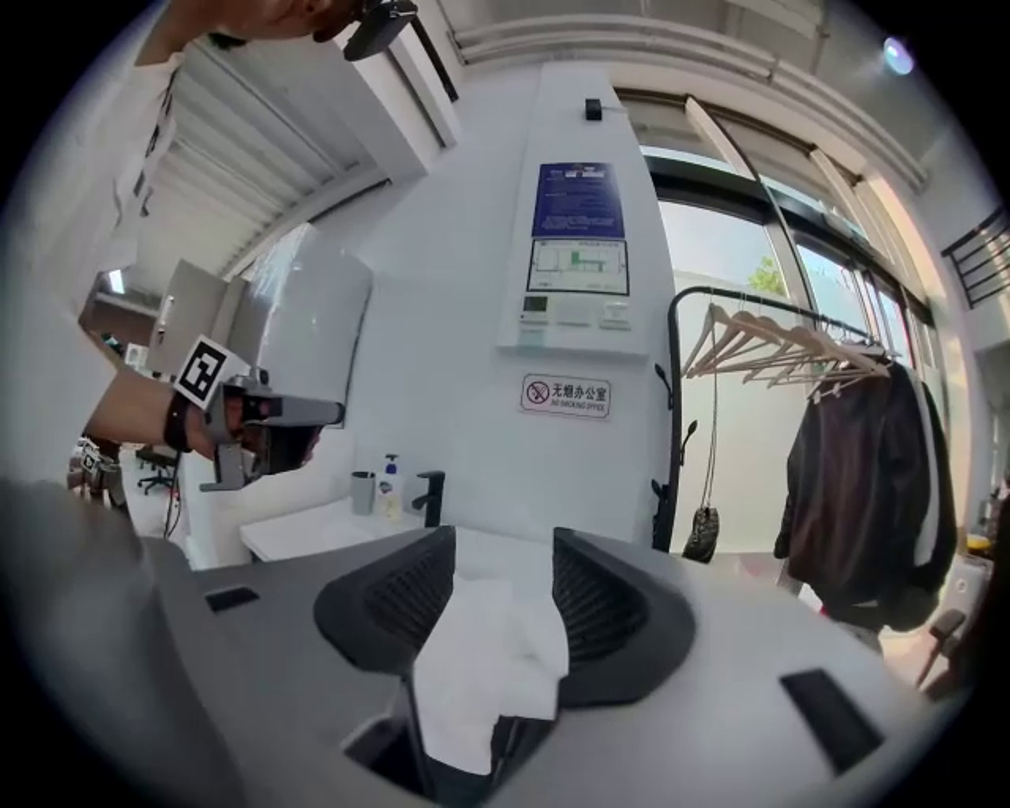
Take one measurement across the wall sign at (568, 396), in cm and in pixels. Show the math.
Physical span ≈ 24.6 cm
Endpoints: (521, 392), (609, 400)
Span in the image = √((609 - 521)² + (400 - 392)²) = 88 px
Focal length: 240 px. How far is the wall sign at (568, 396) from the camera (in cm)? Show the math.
Distance = focal length · physical span / span in the image = 240 · 24.6 / 88 = 67.1 cm
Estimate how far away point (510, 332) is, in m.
0.662
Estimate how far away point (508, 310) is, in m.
0.671
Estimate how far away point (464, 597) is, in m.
0.383
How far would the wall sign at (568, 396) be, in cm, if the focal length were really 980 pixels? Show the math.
Distance = focal length · physical span / span in the image = 980 · 24.6 / 88 = 274.0 cm
